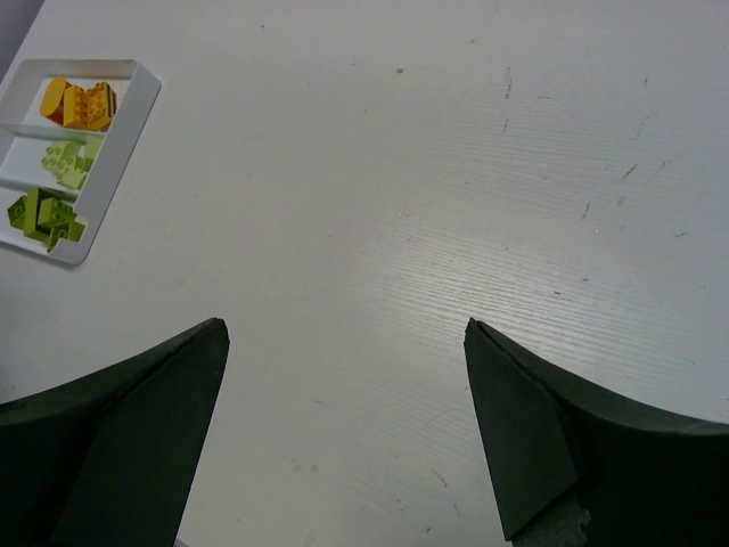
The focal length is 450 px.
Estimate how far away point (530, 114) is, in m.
0.38
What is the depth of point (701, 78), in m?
0.34
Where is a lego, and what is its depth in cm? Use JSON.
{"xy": [51, 107], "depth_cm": 59.3}
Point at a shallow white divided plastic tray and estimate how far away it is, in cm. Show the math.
Pixel: (26, 131)
Opposite edges: (14, 246), (94, 61)
Apparent span = sqrt((94 - 14)**2 + (246 - 61)**2) = 202 px
Physical span ~ 27.3 cm
Depth = focal length * physical span / apparent span = 450 * 27.3 / 202 = 60.8 cm
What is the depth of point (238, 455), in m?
0.39
